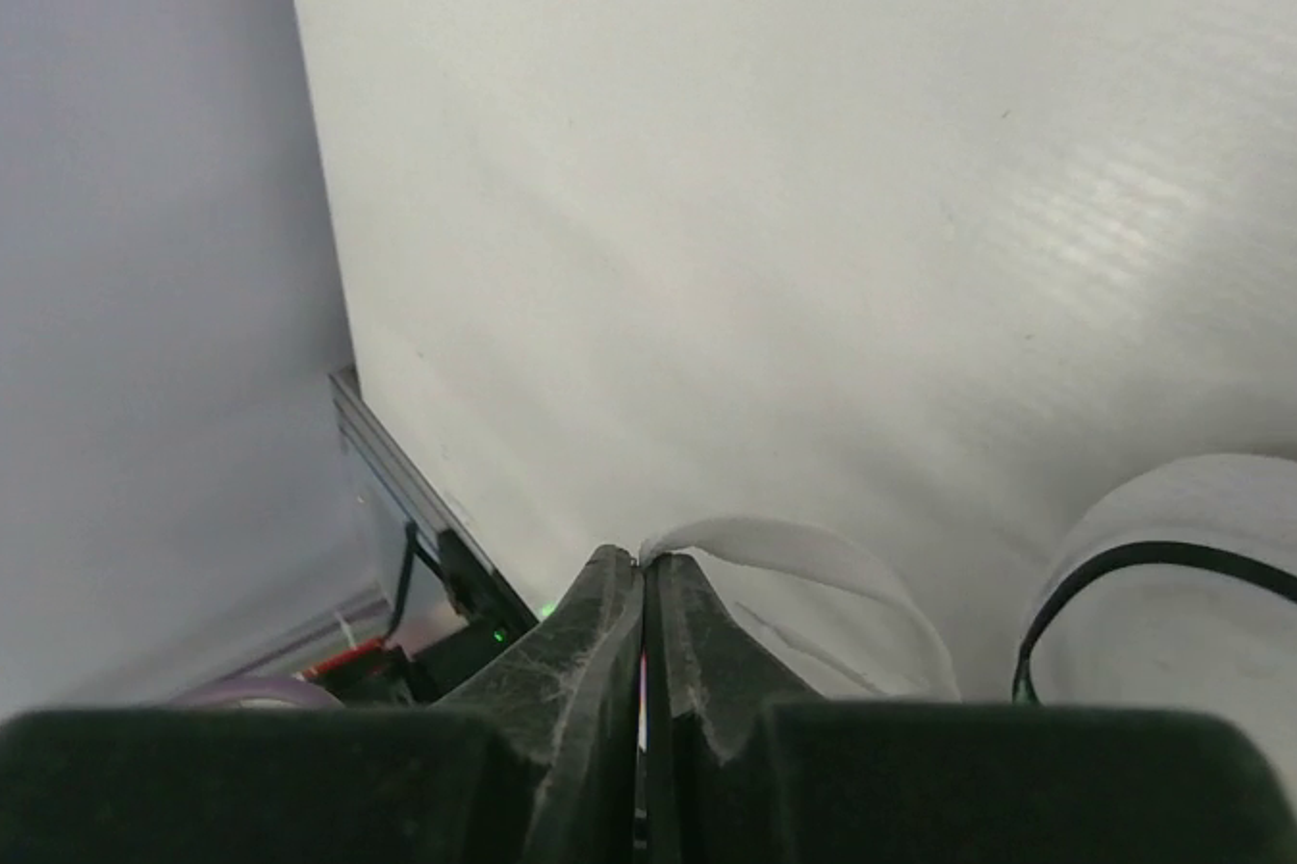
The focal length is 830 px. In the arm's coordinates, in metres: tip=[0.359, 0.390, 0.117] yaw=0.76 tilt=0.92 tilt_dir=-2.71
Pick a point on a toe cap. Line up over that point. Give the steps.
Toe cap: at (1276, 657)
Spot straight below the gripper: (973, 385)
Gap right in the image ≈ 0.081 m
Gap up in the image ≈ 0.004 m
Image right, in the arm's axes = (cos(yaw), sin(yaw)) = (cos(0.76), sin(0.76)) = (0.725, 0.689)
Image up, in the arm's axes = (-sin(yaw), cos(yaw)) = (-0.689, 0.725)
Move = gap right × image right + gap up × image up = 0.081 × (0.725, 0.689) + 0.004 × (-0.689, 0.725) = (0.056, 0.059) m
New position = tip + move = (0.359, 0.390) + (0.056, 0.059) = (0.415, 0.449) m
Distance to move = √(0.056² + 0.059²) = 0.081 m
Lined up already (within 0.02 m)? 0.081 ≥ 0.02, so no
